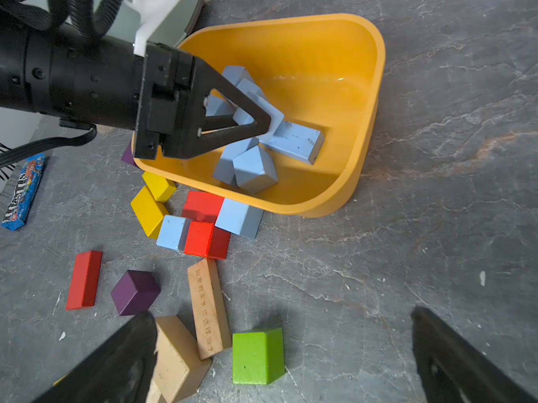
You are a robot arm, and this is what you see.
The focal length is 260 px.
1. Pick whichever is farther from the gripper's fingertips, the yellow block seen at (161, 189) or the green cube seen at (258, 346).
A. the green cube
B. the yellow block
B
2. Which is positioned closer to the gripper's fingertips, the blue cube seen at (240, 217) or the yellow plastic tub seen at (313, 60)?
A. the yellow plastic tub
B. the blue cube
B
